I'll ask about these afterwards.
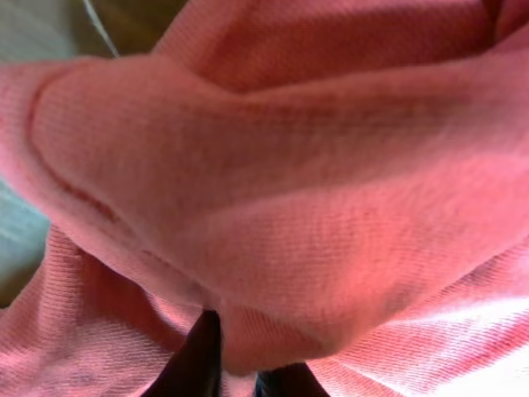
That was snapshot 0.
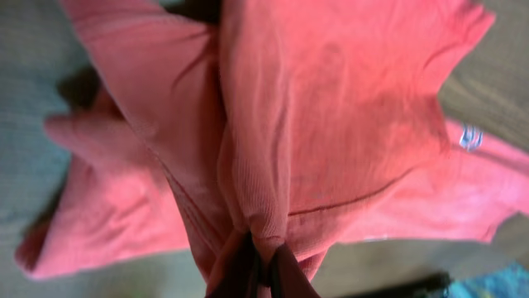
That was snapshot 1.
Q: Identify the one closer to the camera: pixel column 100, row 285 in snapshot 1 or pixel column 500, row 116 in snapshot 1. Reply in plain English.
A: Looking at pixel column 100, row 285 in snapshot 1 and pixel column 500, row 116 in snapshot 1, the camera sits closer to pixel column 100, row 285 in snapshot 1.
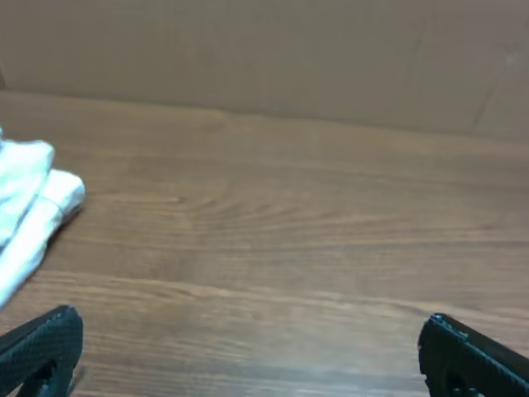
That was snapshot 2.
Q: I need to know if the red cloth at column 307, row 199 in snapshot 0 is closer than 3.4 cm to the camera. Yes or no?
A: no
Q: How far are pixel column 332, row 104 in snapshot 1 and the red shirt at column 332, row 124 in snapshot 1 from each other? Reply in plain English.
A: The estimated distance from the red shirt at column 332, row 124 in snapshot 1 to pixel column 332, row 104 in snapshot 1 is 1.5 cm.
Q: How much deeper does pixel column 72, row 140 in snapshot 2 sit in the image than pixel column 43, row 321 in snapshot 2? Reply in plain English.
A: Taking pixel column 43, row 321 in snapshot 2 as the reference, pixel column 72, row 140 in snapshot 2 is farther away by 40.4 cm.
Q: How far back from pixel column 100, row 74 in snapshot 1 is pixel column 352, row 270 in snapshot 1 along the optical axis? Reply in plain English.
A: With pixel column 100, row 74 in snapshot 1 set to zero depth, pixel column 352, row 270 in snapshot 1 sits at 26.4 cm.
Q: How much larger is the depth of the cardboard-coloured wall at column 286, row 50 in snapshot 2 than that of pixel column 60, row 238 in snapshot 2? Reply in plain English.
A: From the camera, the cardboard-coloured wall at column 286, row 50 in snapshot 2 is more distant than pixel column 60, row 238 in snapshot 2 by 21.8 cm.
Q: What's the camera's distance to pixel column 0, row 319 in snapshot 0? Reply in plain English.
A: Seen from the camera, pixel column 0, row 319 in snapshot 0 lies at a depth of 8.8 cm.
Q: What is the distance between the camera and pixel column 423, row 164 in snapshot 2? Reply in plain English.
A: The camera is separated from pixel column 423, row 164 in snapshot 2 by 52.9 cm.
